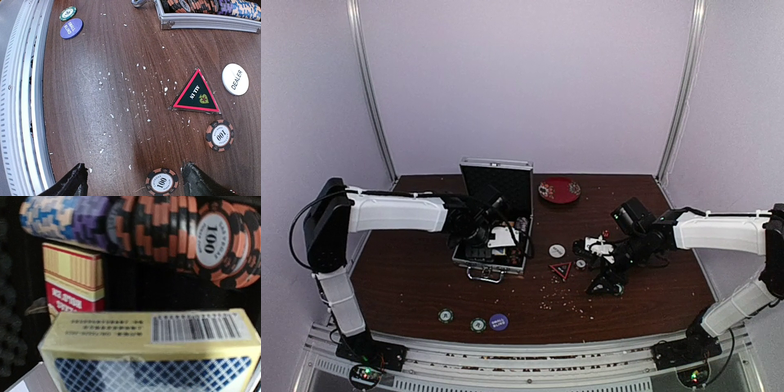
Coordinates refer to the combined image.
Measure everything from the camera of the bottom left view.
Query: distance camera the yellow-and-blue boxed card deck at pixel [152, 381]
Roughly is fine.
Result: 6 centimeters
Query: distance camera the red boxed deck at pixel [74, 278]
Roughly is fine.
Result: 16 centimeters
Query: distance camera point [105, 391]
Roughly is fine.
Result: 6 centimeters
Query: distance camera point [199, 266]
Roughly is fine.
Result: 10 centimeters
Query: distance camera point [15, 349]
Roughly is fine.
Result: 21 centimeters
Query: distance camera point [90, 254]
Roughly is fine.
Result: 14 centimeters
